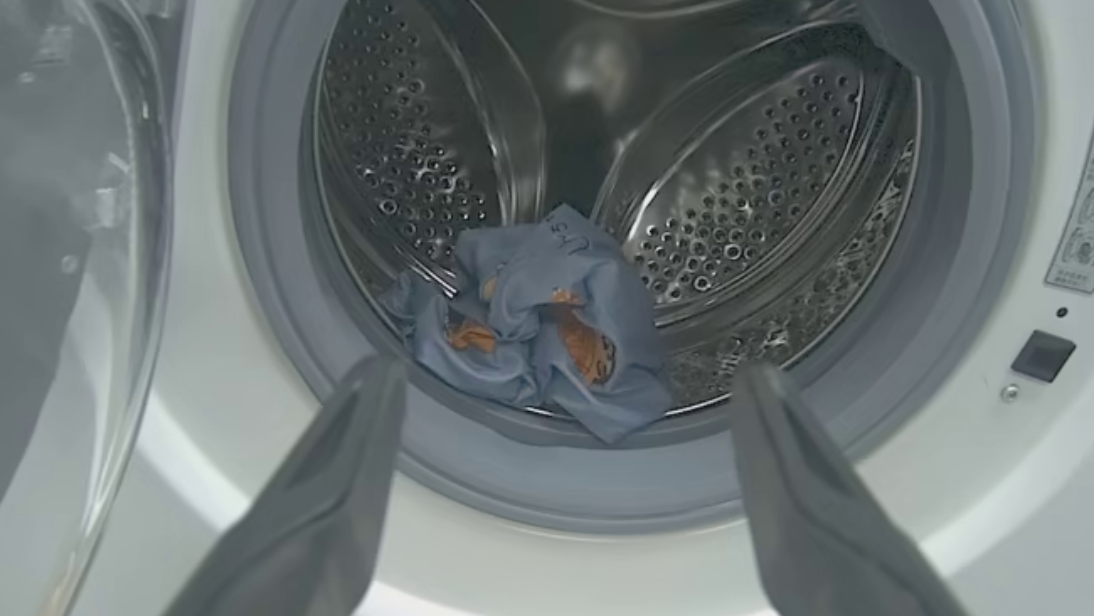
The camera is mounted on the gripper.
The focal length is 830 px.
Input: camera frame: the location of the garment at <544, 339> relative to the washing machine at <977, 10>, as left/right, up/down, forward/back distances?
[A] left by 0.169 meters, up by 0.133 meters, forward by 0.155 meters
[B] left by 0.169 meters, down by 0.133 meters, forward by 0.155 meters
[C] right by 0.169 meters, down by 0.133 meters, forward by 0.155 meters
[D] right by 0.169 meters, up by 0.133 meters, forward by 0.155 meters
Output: B
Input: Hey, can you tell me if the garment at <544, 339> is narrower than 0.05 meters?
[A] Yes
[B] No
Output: B
